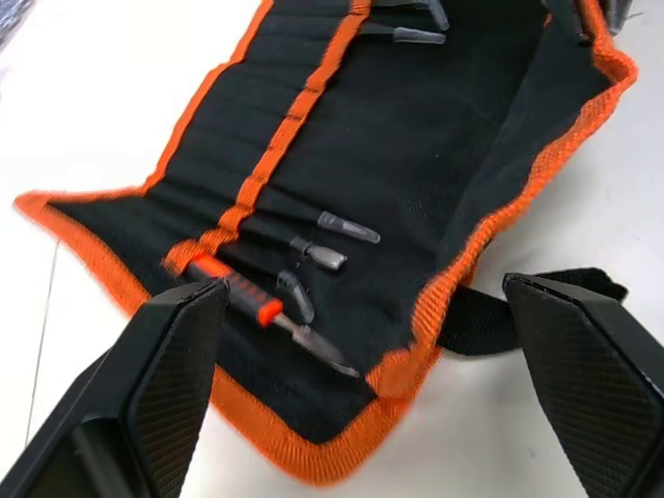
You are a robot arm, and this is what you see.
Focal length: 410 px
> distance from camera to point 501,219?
9.7 centimeters
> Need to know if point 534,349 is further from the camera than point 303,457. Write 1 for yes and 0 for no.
0
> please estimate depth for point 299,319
12.9 centimeters
